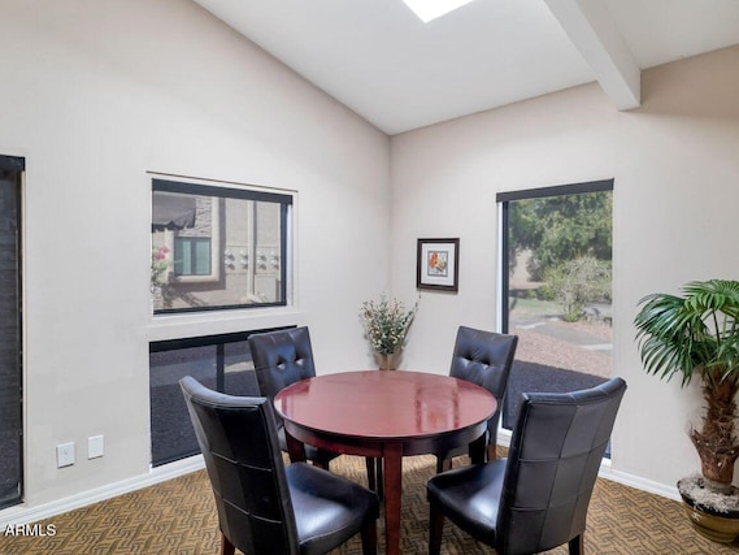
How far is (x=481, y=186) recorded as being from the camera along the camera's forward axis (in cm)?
378

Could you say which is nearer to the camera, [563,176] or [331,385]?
[331,385]

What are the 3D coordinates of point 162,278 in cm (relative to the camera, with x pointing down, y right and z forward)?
(1, -147, 323)

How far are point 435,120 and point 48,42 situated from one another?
9.29 feet

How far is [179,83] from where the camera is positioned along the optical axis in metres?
3.15

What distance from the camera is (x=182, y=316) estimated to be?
3.28m

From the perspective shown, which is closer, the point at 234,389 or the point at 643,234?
the point at 643,234

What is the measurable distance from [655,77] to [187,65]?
312 centimetres

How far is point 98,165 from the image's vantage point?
9.27 feet

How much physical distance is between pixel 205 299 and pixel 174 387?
674 mm

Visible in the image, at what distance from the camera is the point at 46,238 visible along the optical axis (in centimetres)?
265

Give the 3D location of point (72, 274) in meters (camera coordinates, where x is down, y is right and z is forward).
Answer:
(-0.02, -1.79, 2.74)

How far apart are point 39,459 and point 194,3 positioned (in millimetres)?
3136

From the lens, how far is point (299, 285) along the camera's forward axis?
3876mm

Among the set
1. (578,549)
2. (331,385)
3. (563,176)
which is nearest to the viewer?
(578,549)

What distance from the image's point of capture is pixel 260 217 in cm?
372

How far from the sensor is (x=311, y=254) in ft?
13.0

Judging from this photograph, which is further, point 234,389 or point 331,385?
point 234,389

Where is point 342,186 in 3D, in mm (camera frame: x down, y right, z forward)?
(-844, -251, 4163)

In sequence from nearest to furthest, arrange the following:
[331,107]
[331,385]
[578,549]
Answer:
[578,549] < [331,385] < [331,107]

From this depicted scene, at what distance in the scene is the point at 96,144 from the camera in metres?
2.82

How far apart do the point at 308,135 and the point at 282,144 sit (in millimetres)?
288

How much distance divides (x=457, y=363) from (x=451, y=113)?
86.5 inches
